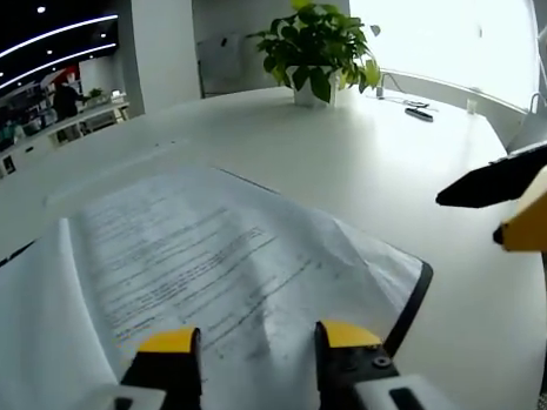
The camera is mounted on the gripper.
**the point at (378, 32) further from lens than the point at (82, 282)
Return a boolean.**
True

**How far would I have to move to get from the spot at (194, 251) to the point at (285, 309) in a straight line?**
3.2 in

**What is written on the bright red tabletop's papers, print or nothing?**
Print, but the tabletop is white, not red.

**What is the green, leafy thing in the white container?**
A potted plant

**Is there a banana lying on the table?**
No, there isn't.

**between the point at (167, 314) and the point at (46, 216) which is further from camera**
The point at (46, 216), by depth.

